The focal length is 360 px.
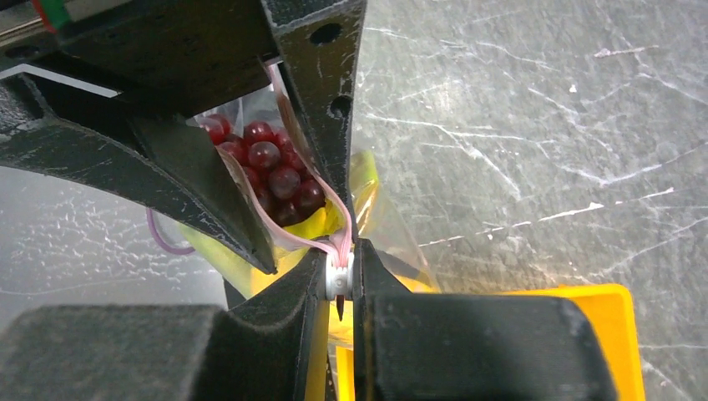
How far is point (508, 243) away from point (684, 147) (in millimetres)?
311

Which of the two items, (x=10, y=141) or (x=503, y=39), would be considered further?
(x=503, y=39)

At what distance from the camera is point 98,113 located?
0.085 metres

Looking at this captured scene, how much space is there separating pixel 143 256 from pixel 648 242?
2.344 ft

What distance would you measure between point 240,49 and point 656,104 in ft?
2.173

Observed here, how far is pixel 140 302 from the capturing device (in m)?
0.482

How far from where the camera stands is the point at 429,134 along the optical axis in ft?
1.719

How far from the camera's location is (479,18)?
0.546 m

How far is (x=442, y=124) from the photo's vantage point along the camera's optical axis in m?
0.526

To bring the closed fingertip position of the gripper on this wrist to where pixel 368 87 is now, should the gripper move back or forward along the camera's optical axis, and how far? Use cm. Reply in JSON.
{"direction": "forward", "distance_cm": 37.8}

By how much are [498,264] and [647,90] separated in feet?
1.165

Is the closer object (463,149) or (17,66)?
(17,66)

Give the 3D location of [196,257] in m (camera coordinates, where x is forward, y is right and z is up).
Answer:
(0.489, -0.222, -0.080)

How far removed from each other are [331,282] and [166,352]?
89mm

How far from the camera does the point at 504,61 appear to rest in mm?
540

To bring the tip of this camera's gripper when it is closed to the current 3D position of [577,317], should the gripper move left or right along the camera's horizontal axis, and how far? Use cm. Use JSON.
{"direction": "right", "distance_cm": 2.6}

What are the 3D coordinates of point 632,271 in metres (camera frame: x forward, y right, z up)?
(0.516, 0.392, -0.105)

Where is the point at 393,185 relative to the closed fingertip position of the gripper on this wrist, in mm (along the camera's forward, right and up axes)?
(365, 53, 38)

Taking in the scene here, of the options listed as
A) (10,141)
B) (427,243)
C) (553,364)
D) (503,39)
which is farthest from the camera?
(503,39)

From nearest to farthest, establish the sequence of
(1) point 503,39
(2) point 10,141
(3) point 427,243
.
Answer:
1. (2) point 10,141
2. (3) point 427,243
3. (1) point 503,39

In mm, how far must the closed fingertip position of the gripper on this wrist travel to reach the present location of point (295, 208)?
91

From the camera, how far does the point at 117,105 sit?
0.093 m

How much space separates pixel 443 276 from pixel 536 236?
0.146 m

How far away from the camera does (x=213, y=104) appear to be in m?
0.143

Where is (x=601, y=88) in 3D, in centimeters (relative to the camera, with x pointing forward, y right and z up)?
(54.3, 36.5, 16.7)

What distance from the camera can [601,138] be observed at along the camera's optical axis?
53.4 cm

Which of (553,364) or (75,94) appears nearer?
(553,364)
